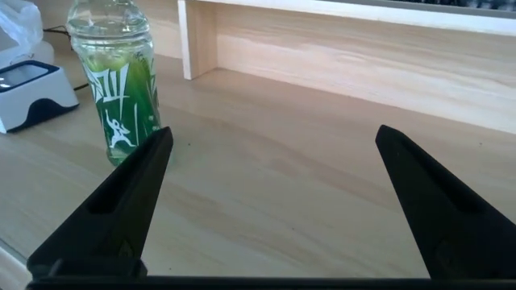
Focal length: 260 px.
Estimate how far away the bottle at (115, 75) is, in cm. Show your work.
True span ≈ 5.8 cm
Edges: (90, 84), (154, 64)
Span in pixels = √((154 − 90)² + (84 − 64)²) = 67 px
Distance = focal length × true span / span in pixels = 260 × 5.8 / 67 = 22.5 cm
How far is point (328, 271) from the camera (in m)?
0.231
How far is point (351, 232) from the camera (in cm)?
26.8
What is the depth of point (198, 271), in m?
0.224
